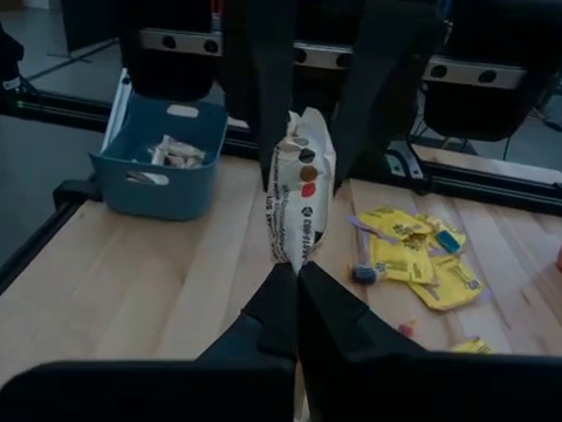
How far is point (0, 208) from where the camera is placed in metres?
1.66

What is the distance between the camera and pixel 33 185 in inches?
72.52

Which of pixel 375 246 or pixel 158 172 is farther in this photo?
pixel 375 246

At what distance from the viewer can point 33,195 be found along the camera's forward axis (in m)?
1.78

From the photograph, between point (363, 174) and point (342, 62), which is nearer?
point (342, 62)

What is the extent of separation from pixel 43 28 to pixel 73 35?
2.851 ft

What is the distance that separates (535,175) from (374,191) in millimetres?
364

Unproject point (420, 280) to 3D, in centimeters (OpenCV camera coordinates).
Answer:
(14.8, 7.4, 41.8)

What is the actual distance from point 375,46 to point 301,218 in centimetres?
7.5

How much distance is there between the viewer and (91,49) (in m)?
3.60

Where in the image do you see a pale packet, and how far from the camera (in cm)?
(299,186), 11.5 cm

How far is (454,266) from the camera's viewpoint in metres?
0.45

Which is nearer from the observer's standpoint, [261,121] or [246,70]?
[261,121]

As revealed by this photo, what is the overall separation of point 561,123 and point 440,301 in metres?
4.61

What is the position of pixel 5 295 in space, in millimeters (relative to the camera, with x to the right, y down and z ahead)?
(-242, 75, 313)

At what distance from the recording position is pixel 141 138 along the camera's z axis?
54.7cm

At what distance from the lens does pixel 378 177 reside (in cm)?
60.1

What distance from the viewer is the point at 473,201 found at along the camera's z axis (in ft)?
2.01
